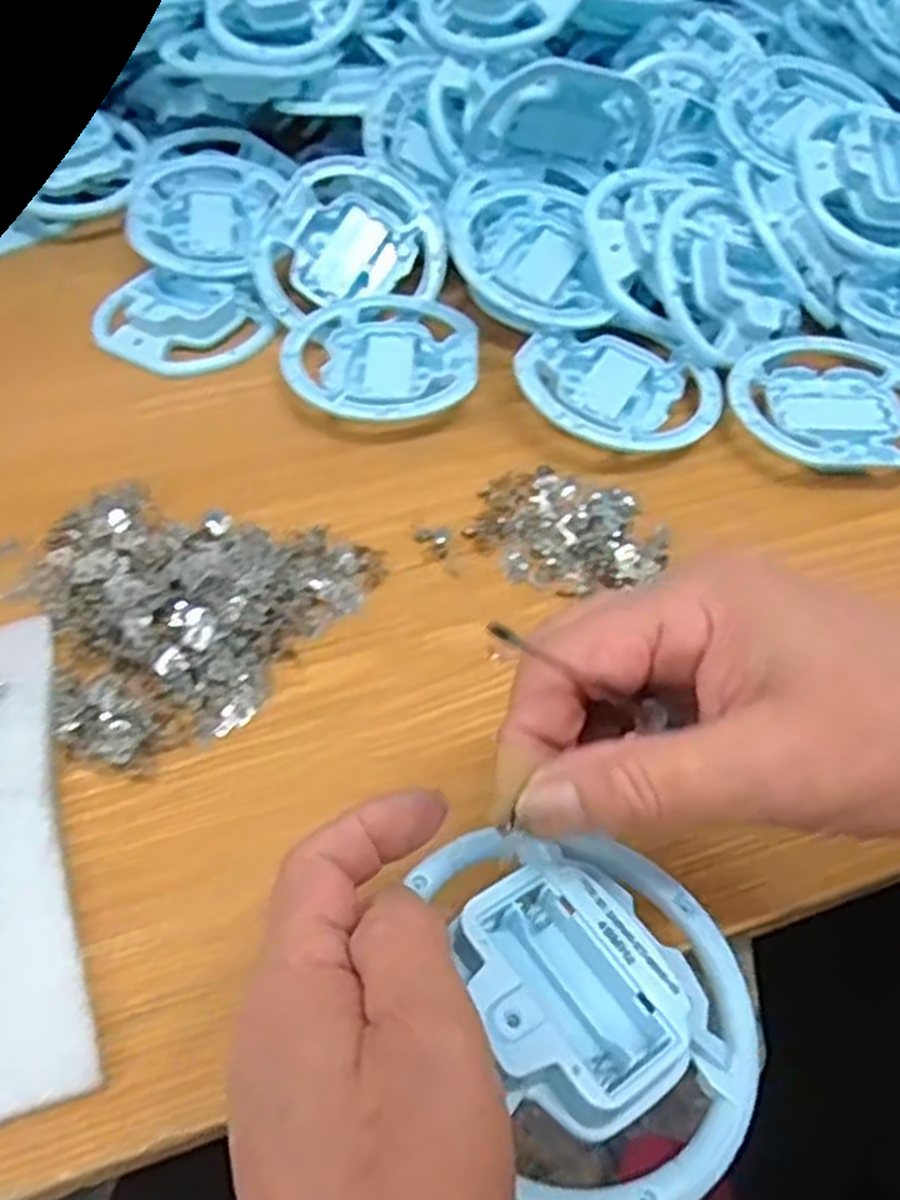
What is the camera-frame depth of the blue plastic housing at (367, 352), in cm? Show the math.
Opposite edges: (279, 359), (479, 359)
True span across the line of sight ~ 10.4 cm
Span in pixels = 479 - 279 = 200 px
Focal length ~ 910 px
Depth = focal length * true span / span in pixels = 910 * 10.4 / 200 = 47.3 cm
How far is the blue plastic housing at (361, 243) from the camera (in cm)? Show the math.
Opposite edges: (250, 257), (447, 257)
True span across the line of sight ~ 11.1 cm
Span in pixels = 447 - 250 = 197 px
Depth = focal length * true span / span in pixels = 910 * 11.1 / 197 = 51.3 cm
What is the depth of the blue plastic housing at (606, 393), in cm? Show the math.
Opposite edges: (515, 355), (716, 425)
True span across the line of sight ~ 10.7 cm
Span in pixels = sqrt((716 - 515)**2 + (425 - 355)**2) = 213 px
Depth = focal length * true span / span in pixels = 910 * 10.7 / 213 = 45.7 cm
